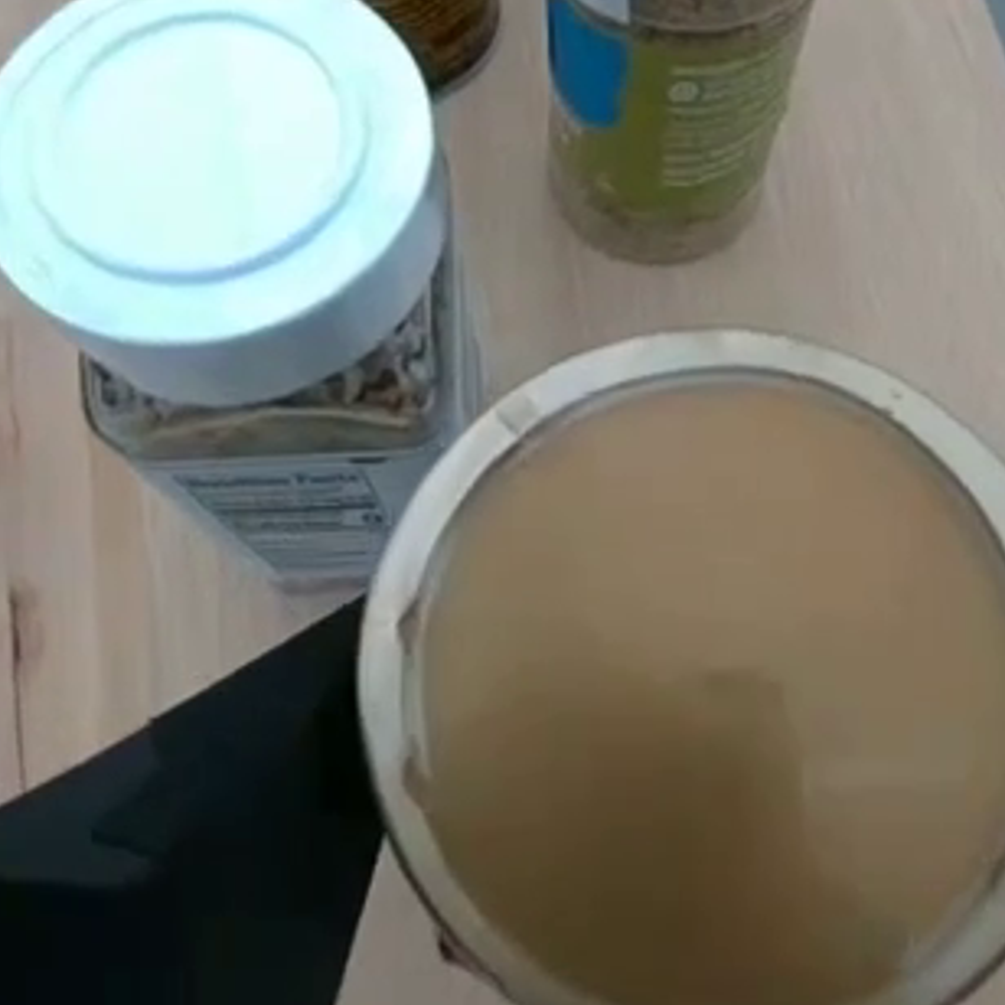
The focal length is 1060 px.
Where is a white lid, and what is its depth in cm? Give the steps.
Location: (213, 220)
Endpoints: (59, 15), (382, 338)
Apparent span = √((382 − 59)² + (338 − 15)²) = 457 px
Physical span ≈ 4.5 cm
Distance from the camera = focal length × physical span / apparent span = 1060 × 4.5 / 457 = 10.4 cm
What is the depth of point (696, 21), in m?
0.15
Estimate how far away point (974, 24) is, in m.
0.24
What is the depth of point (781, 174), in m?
0.23
